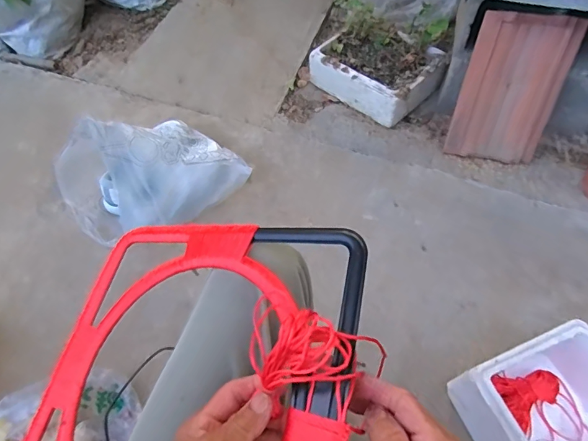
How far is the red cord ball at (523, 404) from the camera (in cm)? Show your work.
Edges: (493, 375), (530, 433)
True size ≈ 11.9 cm
Apparent size = √((530 - 493)² + (433 - 375)²) = 69 px
Focal length ≈ 420 px
Distance from the camera = focal length × true size / apparent size = 420 × 11.9 / 69 = 72.4 cm
